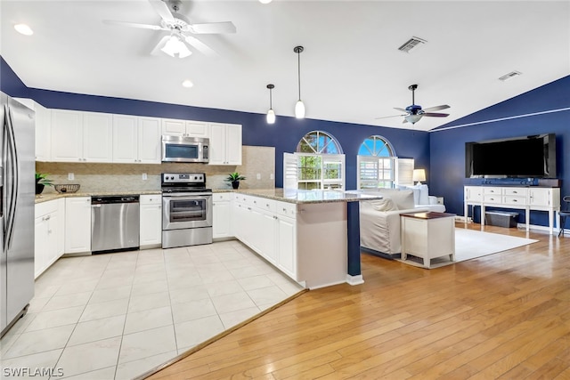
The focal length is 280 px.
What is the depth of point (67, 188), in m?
4.242
